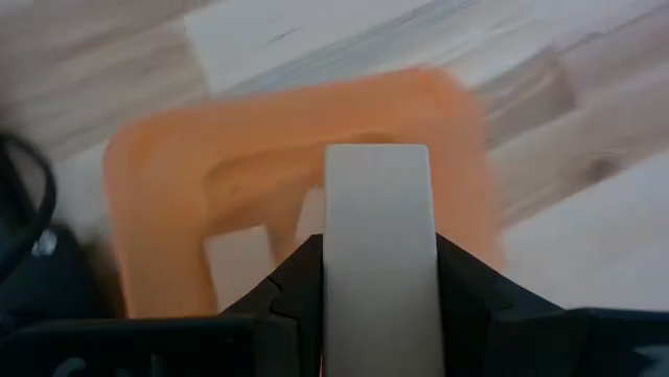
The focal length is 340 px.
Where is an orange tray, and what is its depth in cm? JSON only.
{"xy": [157, 179], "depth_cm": 16.9}
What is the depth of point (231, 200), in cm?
17.2
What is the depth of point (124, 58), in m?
0.17
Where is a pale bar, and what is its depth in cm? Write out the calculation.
Pixel: (377, 251)
Opposite edges: (323, 260), (436, 260)
Apparent size = 436 - 323 = 113 px
Real size ≈ 2.9 cm
Depth = focal length × real size / apparent size = 340 × 2.9 / 113 = 8.7 cm
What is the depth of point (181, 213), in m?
0.17
